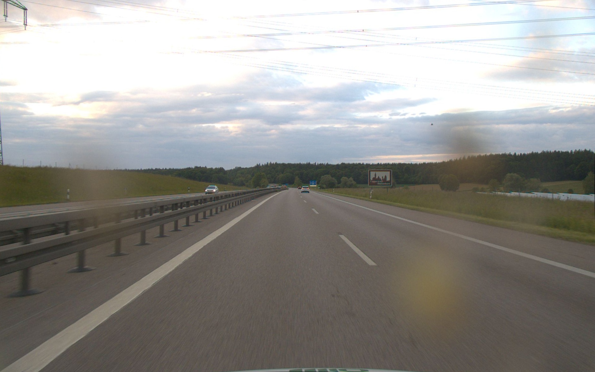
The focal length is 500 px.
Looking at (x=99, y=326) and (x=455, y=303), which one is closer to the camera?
(x=99, y=326)

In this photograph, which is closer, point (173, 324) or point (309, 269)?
point (173, 324)

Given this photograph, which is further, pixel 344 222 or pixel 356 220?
pixel 356 220

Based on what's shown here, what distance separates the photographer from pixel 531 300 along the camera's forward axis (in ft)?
22.5

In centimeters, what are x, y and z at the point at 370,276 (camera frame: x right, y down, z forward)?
(116, 152, 851)

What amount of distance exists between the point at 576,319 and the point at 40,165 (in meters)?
72.2

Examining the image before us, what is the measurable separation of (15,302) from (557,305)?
730 centimetres

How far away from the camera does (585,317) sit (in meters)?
5.93

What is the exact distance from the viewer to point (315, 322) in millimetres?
5592

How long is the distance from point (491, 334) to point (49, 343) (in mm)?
4433

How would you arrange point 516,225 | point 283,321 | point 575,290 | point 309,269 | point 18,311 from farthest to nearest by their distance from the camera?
1. point 516,225
2. point 309,269
3. point 575,290
4. point 18,311
5. point 283,321

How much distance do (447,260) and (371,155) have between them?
54110mm

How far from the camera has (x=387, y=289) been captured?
24.4 feet

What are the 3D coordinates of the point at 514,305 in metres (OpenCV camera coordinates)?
(2.76, 1.52, 6.52)

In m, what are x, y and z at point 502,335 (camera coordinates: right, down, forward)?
(2.07, 1.50, 5.17)

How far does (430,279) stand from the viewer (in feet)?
27.2

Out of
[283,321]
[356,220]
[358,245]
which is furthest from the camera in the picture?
[356,220]

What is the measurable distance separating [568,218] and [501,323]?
16.0 meters

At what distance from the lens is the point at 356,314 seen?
5.98m

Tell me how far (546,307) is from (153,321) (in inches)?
194

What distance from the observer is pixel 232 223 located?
19.3 m

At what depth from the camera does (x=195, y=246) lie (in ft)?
40.5

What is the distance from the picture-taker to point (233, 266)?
9450 mm
